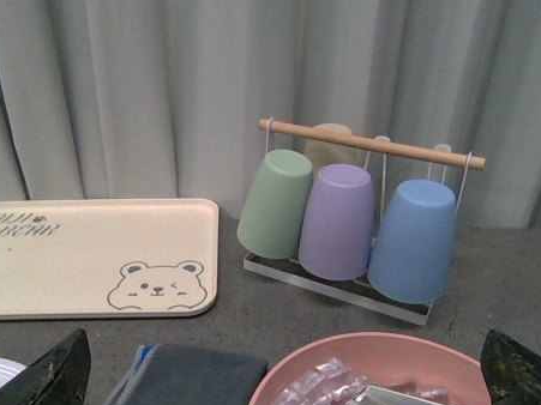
- depth difference (point (x=91, y=177) farther than point (x=280, y=140)): 0.108 meters.
- camera-to-point (x=186, y=22) distance: 0.622 meters.
- real distance point (x=517, y=280) to point (x=280, y=140): 0.347 meters.
- point (x=187, y=133) depth from viewpoint: 0.699 meters.
